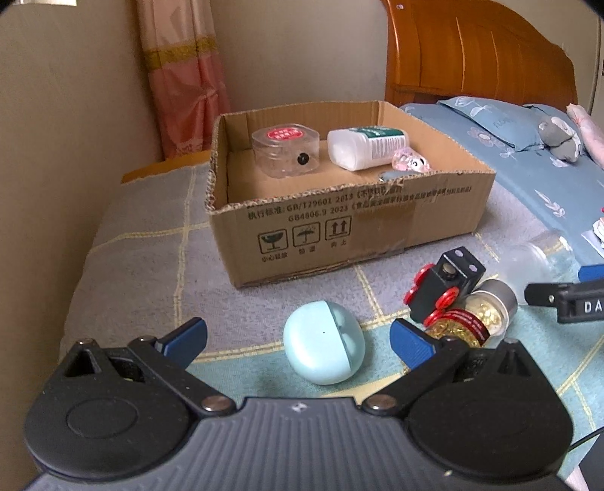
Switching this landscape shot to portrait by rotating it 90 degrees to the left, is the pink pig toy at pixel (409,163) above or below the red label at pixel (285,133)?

above

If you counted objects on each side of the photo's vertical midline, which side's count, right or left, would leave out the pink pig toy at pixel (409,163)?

left

